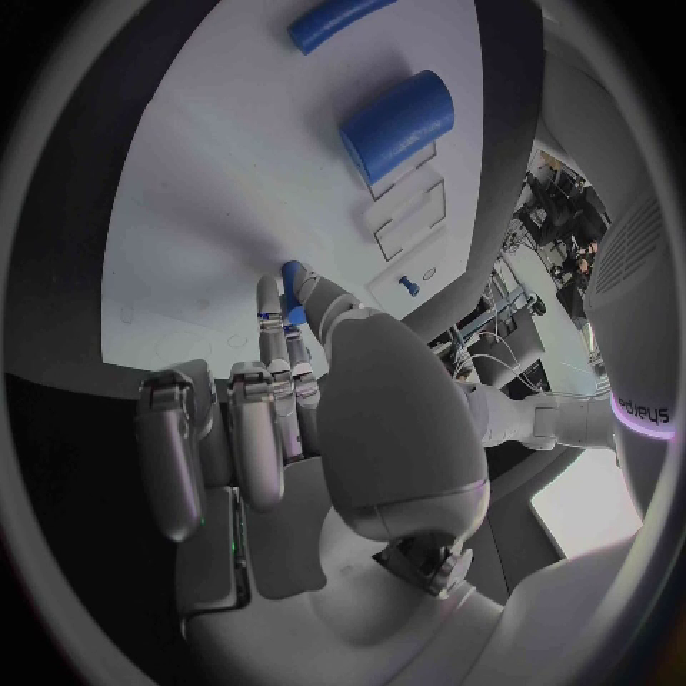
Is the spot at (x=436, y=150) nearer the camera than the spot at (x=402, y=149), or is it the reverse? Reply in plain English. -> In the depth comparison of the spot at (x=436, y=150) and the spot at (x=402, y=149), the closer one is the spot at (x=402, y=149).
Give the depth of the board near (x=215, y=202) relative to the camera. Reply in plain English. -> Measured from the camera, the board near (x=215, y=202) is 88 millimetres away.
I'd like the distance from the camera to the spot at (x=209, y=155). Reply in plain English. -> The distance between the lens and the spot at (x=209, y=155) is 68 millimetres.
